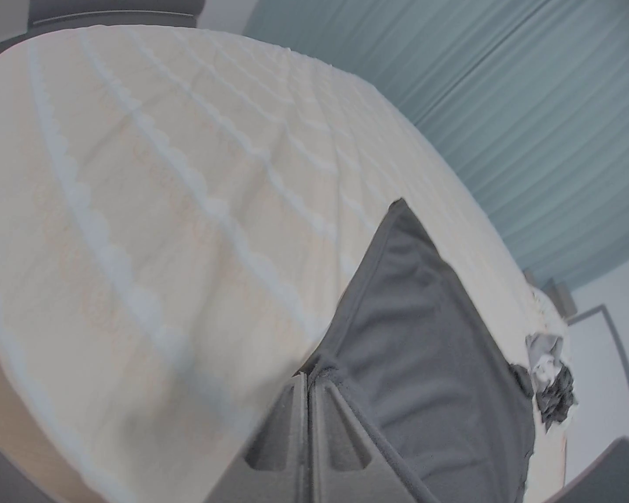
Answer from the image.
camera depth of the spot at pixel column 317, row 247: 0.193 m
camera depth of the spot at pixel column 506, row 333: 0.420 m
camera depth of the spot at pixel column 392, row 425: 0.127 m
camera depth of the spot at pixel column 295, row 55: 0.554 m
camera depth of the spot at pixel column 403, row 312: 0.202 m
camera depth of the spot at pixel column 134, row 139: 0.139 m
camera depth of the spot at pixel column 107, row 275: 0.093 m
